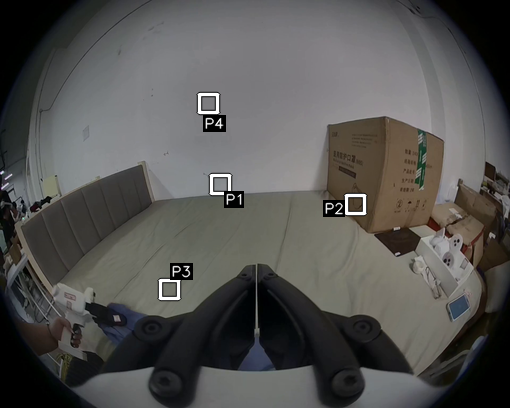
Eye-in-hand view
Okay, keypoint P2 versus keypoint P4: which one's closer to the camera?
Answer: keypoint P2
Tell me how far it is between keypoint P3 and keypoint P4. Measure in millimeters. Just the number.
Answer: 1123
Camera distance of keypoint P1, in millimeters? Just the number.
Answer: 1139
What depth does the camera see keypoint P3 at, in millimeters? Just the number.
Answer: 364
